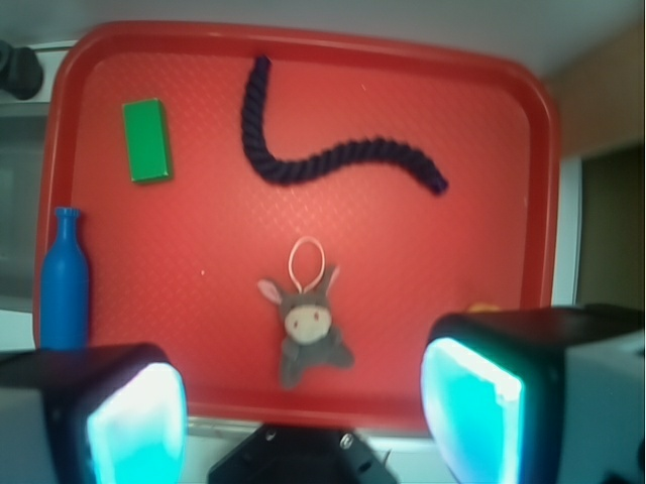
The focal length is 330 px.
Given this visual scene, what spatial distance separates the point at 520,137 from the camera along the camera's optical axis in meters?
0.269

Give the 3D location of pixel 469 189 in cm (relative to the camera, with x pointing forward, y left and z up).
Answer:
(26.8, -13.3, 4.7)

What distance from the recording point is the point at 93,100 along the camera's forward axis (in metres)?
0.250

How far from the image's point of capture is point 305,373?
0.262 metres

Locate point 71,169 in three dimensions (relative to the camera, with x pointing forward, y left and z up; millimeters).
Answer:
(249, 184, 60)

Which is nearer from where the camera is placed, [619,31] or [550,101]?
[619,31]

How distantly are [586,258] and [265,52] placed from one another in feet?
1.042

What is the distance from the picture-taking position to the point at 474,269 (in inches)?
10.60

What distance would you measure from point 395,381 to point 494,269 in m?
0.123

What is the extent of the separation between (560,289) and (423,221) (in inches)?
5.48

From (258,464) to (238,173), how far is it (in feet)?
0.721

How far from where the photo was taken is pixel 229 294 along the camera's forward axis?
0.259m

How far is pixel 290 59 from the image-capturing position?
10.11 inches

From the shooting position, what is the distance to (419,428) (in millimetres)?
261

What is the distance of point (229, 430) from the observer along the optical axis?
0.848 feet

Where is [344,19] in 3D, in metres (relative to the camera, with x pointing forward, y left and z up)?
(0.242, -0.029, 0.171)

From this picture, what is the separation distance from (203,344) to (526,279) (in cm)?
26.9

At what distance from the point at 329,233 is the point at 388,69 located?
0.140 meters

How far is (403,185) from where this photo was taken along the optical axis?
0.867 ft
